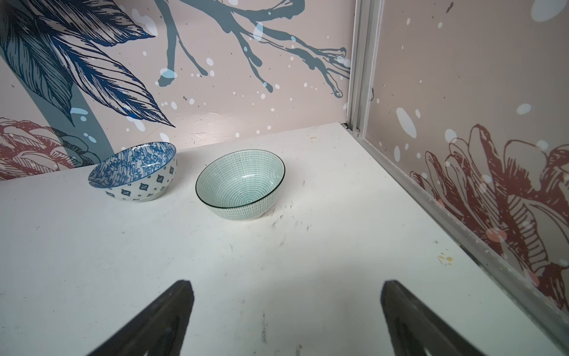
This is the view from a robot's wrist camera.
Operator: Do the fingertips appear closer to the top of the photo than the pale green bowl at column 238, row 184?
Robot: No.
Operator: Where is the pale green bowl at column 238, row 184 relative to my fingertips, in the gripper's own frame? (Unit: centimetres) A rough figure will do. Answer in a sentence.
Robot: Measured from the fingertips in the gripper's frame, the pale green bowl at column 238, row 184 lies 7 cm to the left, 6 cm down and 20 cm forward.
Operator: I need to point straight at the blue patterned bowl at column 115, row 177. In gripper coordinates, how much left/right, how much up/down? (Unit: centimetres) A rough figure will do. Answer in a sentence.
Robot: To center the blue patterned bowl at column 115, row 177 on the tool axis, the gripper moves 28 cm to the left and 6 cm down.
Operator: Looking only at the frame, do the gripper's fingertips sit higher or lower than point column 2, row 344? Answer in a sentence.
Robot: The gripper's fingertips are higher in the frame.
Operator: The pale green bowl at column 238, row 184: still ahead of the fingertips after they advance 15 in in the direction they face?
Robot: No
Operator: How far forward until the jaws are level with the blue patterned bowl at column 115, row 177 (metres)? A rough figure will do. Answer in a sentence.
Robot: The forward distance from the fingertips along the gripper's pointing direction to the blue patterned bowl at column 115, row 177 is 0.23 m.
